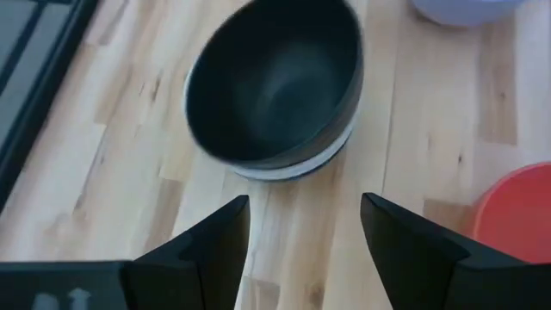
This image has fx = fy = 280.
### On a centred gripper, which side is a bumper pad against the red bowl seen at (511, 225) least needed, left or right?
left

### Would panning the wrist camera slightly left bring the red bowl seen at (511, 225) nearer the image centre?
no

